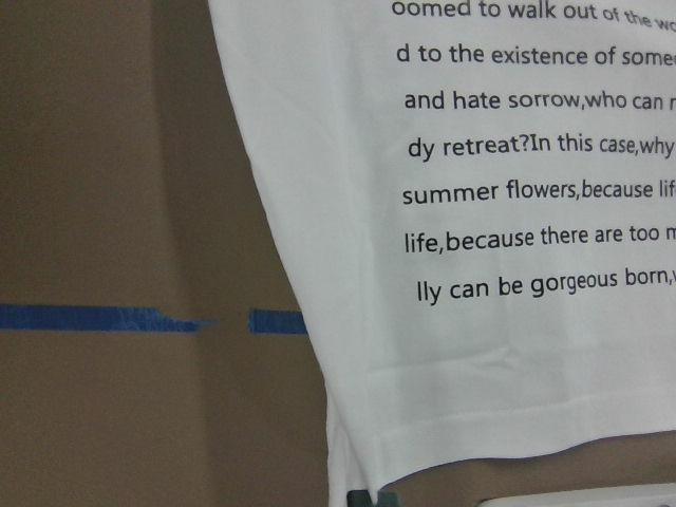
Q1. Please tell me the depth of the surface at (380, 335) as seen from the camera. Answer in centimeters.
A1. 21.9 centimeters

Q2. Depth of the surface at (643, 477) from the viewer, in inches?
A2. 9.6 inches

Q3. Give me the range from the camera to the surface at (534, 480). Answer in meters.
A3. 0.232 meters

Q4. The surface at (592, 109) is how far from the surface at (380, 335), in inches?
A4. 6.0 inches

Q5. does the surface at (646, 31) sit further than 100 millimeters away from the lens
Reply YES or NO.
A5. YES

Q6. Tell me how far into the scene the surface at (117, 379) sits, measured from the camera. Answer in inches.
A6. 7.8 inches

